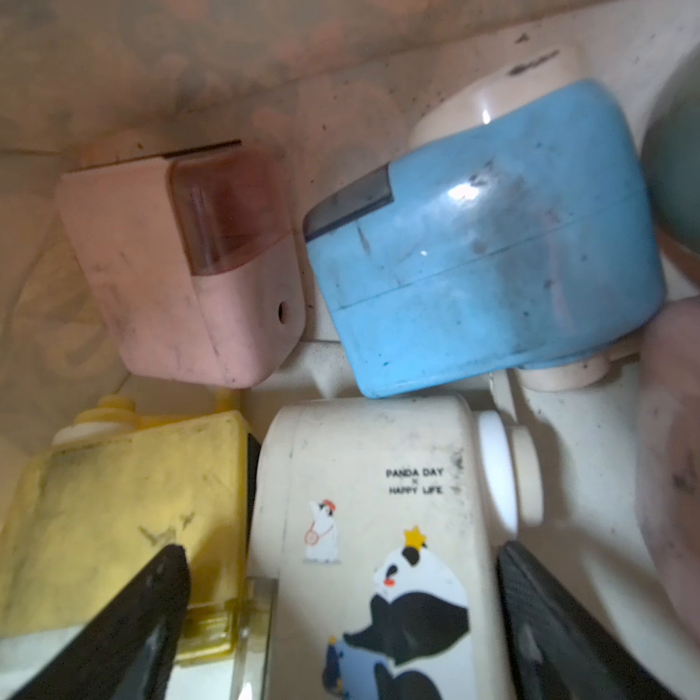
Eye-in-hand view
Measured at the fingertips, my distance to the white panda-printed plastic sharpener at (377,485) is 1.9 cm.
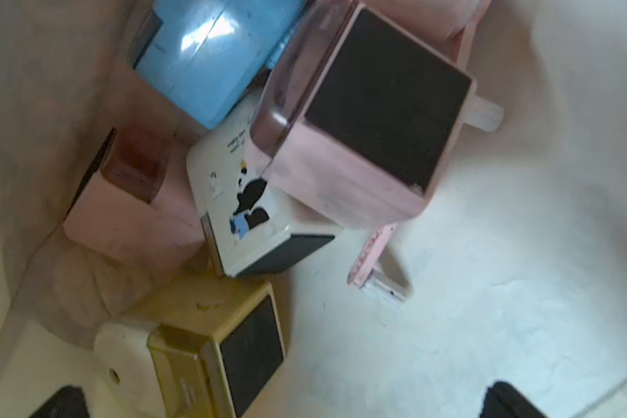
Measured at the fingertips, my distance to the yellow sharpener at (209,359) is 11.2 cm.
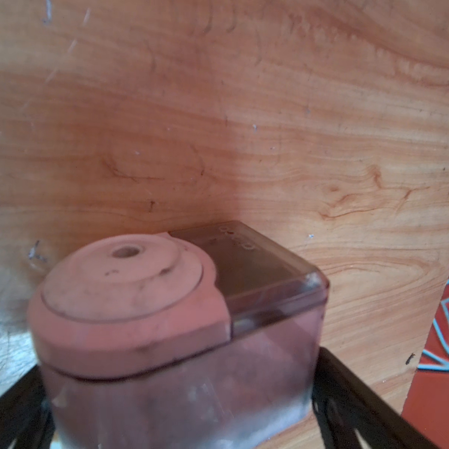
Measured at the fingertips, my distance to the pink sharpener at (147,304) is 4.6 cm.
